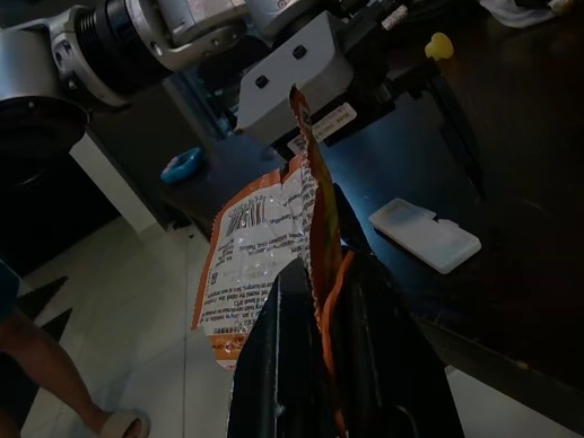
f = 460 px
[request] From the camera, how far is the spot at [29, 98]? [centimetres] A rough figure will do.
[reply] 27
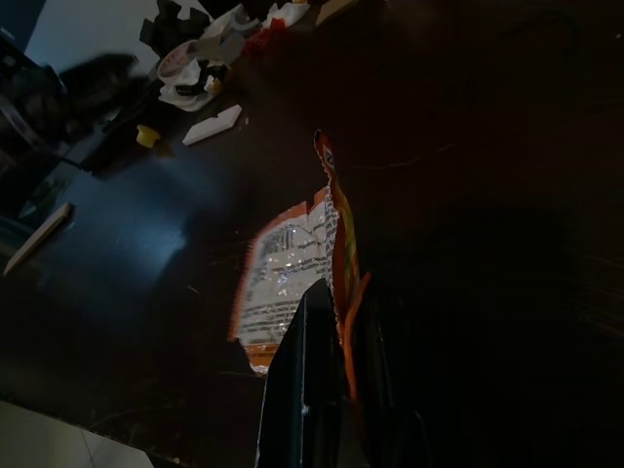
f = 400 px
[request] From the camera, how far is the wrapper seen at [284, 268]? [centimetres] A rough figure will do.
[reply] 15
